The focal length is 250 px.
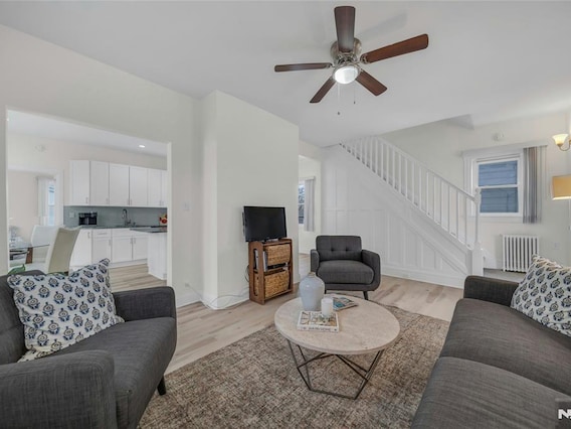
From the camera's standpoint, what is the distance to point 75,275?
1486 mm

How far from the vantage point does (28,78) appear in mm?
2176

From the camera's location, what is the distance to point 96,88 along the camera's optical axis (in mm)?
2506

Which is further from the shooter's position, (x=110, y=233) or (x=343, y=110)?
(x=110, y=233)

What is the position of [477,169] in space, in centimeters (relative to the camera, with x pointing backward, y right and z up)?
(-456, 371, 86)

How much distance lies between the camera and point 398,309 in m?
2.76

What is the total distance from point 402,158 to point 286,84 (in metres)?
2.93

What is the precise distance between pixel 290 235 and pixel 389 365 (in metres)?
2.38

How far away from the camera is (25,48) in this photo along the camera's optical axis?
7.06ft

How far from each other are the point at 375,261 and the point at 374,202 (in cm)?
189

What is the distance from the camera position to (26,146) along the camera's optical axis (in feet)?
15.1

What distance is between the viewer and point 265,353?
197 cm

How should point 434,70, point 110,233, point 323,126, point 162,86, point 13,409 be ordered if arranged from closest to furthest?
point 13,409, point 434,70, point 162,86, point 323,126, point 110,233

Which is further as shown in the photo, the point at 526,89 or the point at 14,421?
the point at 526,89

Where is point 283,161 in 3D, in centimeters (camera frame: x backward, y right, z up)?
(-383, -1, 82)

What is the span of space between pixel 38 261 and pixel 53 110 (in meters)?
2.00

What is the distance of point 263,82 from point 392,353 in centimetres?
290

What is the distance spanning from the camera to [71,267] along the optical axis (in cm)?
495

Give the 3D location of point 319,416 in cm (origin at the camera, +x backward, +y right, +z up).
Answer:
(-135, 19, -111)

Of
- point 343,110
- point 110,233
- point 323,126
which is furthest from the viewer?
point 110,233

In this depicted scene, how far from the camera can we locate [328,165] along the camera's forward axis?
533 cm

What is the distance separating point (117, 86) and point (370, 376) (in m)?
3.45

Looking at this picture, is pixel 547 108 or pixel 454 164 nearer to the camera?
pixel 547 108
